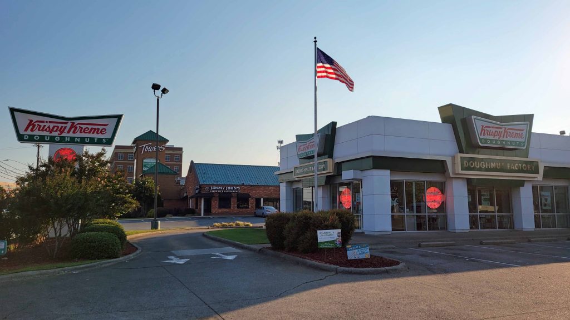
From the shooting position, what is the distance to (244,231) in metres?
23.6

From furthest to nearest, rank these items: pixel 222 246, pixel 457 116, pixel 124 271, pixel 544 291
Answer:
pixel 457 116 → pixel 222 246 → pixel 124 271 → pixel 544 291

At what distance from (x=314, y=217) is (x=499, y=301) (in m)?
6.17

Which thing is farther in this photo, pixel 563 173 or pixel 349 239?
pixel 563 173

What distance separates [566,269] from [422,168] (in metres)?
9.95

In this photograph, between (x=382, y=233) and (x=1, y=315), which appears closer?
(x=1, y=315)

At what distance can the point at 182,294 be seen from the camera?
7797 mm

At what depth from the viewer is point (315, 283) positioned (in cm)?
892

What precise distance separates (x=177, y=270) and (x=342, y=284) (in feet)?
15.7

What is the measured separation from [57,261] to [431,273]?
11.2 meters

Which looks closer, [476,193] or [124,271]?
[124,271]

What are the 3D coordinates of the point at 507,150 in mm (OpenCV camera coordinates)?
(13501, -558, 23062)

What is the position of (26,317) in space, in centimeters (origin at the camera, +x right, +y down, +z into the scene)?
(-424, 260, 625)

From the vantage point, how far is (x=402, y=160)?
20031 millimetres

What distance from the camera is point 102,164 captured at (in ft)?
60.3

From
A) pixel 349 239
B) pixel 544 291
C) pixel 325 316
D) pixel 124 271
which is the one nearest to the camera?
pixel 325 316

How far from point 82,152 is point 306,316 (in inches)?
672

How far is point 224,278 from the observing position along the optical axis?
955 centimetres

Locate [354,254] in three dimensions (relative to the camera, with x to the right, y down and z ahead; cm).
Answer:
(201, 271, 1092)

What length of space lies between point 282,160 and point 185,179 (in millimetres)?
38278

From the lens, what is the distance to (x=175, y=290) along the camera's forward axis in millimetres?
8195

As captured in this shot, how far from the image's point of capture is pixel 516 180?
22.9 m

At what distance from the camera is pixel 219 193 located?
174ft
